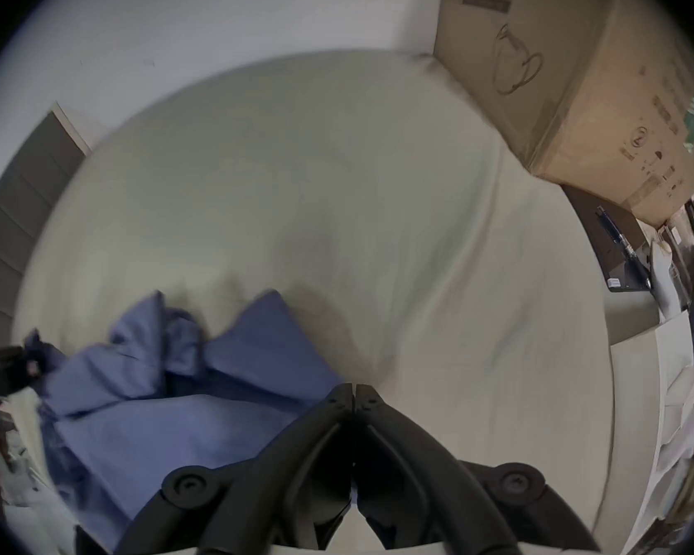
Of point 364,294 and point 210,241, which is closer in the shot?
point 364,294

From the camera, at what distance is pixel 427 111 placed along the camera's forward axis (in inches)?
10.90

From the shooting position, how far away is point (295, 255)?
181 mm

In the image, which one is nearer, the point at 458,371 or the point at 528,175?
the point at 458,371

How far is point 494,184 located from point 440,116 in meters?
0.144

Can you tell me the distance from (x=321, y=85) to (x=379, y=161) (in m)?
0.253

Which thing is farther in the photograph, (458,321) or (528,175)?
(528,175)

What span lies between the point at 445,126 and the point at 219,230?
0.998ft

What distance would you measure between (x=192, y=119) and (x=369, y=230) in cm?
43.6

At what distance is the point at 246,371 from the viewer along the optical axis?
131 millimetres

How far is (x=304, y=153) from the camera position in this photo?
23.4cm

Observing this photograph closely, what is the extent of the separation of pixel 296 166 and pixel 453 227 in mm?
165

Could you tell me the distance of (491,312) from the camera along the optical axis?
155 mm

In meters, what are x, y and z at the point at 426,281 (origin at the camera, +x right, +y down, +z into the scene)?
(0.059, 0.003, 0.168)

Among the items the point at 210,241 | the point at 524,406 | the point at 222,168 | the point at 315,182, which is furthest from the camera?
the point at 222,168

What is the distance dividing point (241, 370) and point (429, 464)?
0.400 feet

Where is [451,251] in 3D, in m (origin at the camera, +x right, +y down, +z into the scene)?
(0.084, -0.021, 0.177)

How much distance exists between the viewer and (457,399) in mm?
132

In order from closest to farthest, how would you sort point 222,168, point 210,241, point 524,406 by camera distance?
point 524,406
point 210,241
point 222,168

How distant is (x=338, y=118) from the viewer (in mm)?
265

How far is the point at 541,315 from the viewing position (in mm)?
151

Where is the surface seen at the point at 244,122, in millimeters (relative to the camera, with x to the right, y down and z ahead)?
(-152, -231, 281)

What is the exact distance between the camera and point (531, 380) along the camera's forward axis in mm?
131
